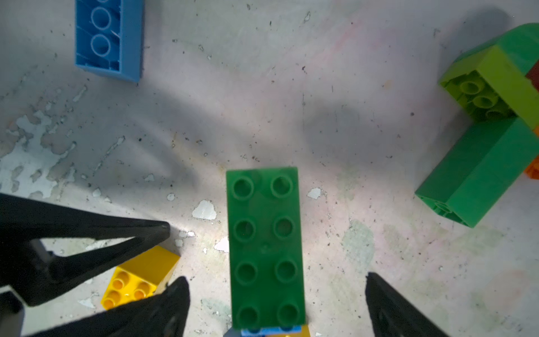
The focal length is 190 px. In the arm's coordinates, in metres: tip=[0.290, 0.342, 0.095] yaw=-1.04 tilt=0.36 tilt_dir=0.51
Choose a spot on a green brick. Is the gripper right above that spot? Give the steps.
Green brick: at (485, 162)
Spot straight below the gripper: (272, 222)
Error right in the image ≈ 0.159 m
Error up in the image ≈ 0.055 m
Image right, in the arm's axes = (cos(yaw), sin(yaw)) = (cos(-1.04), sin(-1.04)) = (0.506, -0.862)
Image up, in the arm's axes = (-sin(yaw), cos(yaw)) = (0.862, 0.506)
Move = error right * image right + error up * image up = 0.159 * (0.506, -0.862) + 0.055 * (0.862, 0.506) = (0.128, -0.109) m
New position = tip + move = (0.290, 0.342) + (0.128, -0.109) = (0.418, 0.233) m
Distance to move = sqrt(0.128^2 + (-0.109)^2) = 0.168 m
Lined up (within 0.02 m)? 0.168 >= 0.02, so no
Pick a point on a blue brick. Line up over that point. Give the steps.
Blue brick: at (107, 20)
Spot straight below the gripper: (272, 222)
Error right in the image ≈ -0.122 m
Error up in the image ≈ 0.149 m
Image right, in the arm's axes = (cos(yaw), sin(yaw)) = (cos(-1.04), sin(-1.04)) = (0.506, -0.862)
Image up, in the arm's axes = (-sin(yaw), cos(yaw)) = (0.862, 0.506)
Move = error right * image right + error up * image up = -0.122 * (0.506, -0.862) + 0.149 * (0.862, 0.506) = (0.067, 0.181) m
New position = tip + move = (0.290, 0.342) + (0.067, 0.181) = (0.357, 0.523) m
Distance to move = sqrt(0.067^2 + 0.181^2) = 0.193 m
Lined up to begin with (within 0.02 m)? 0.193 >= 0.02, so no
